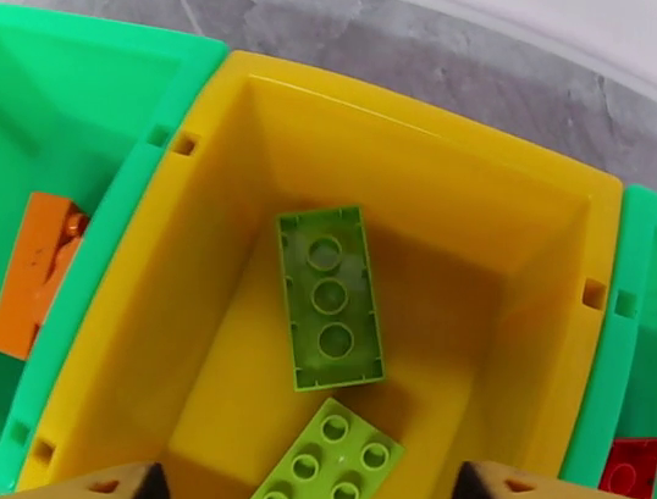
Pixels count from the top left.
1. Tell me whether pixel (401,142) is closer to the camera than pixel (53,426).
No.
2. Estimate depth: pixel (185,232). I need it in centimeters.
13.5 centimetres.
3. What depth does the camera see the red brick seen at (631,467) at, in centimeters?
14.8 centimetres.
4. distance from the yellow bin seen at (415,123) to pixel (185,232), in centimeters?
6.8 centimetres.
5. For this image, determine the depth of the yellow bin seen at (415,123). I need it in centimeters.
13.1 centimetres.
